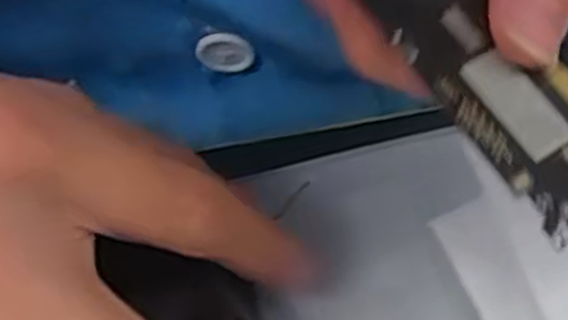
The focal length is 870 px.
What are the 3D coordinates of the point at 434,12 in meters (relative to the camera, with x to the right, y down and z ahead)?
(0.032, -0.031, 0.180)

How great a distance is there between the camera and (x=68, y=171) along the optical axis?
0.641ft

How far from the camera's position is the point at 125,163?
0.20 meters

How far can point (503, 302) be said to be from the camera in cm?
21.7

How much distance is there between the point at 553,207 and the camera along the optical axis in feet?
0.52

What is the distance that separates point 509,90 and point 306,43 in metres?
0.12

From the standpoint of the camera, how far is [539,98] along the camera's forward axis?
169mm

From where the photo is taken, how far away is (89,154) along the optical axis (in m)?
0.20

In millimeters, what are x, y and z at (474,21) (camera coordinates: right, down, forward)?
(40, -29, 177)

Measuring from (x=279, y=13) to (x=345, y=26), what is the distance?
3.16 inches

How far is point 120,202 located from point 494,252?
0.09 metres

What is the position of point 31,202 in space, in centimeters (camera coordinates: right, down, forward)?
(-5.1, 0.8, 19.0)

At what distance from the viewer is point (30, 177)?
0.625 ft

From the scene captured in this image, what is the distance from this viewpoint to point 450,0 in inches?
7.11

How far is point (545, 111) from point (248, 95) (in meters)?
0.17

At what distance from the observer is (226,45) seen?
303 millimetres

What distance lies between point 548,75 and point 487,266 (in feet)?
0.22
